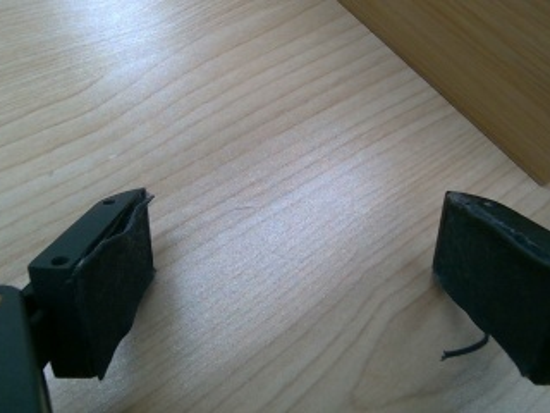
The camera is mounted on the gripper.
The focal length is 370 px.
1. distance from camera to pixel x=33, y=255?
0.103 m
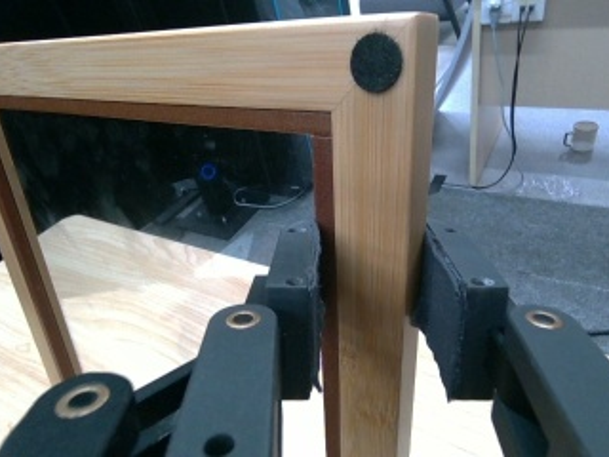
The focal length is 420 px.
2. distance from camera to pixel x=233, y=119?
0.096 m
